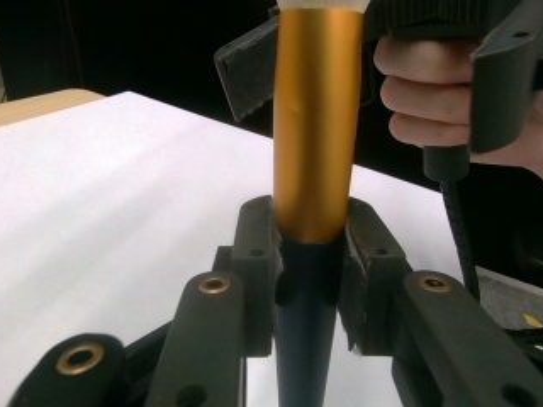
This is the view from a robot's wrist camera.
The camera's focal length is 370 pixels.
Please compute the straight-line distance between the surface at (109, 56) and the surface at (195, 294). I need it in millimetres. -> 1393
distance camera the surface at (509, 94)
I need it in millimetres. -> 77
Quick one: how much further out is the surface at (109, 56) than the surface at (323, 199), in millimetres? -> 1159
